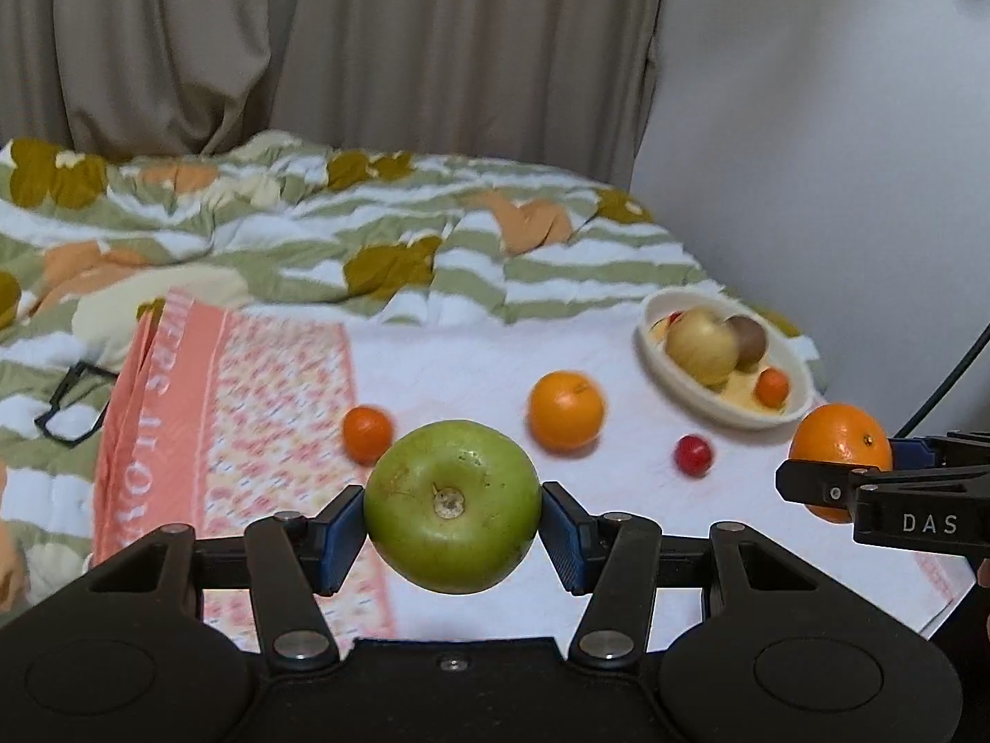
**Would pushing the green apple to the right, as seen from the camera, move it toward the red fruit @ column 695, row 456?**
yes

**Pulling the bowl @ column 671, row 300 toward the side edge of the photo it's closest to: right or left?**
right

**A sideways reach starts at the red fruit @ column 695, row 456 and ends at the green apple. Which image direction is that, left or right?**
left

